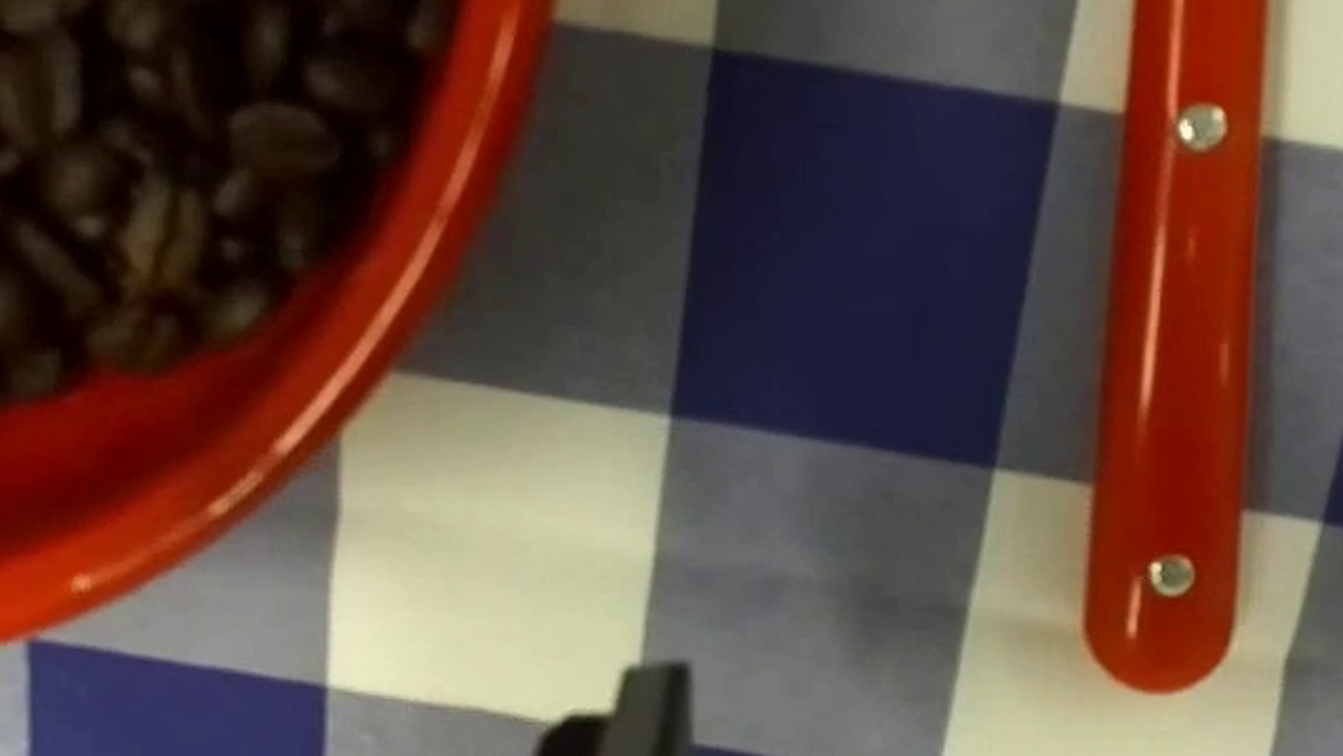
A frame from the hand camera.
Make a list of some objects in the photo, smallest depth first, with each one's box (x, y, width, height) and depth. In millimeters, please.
- brown coffee bean: [225, 103, 116, 78]; 152 mm
- brown coffee bean: [200, 278, 82, 67]; 160 mm

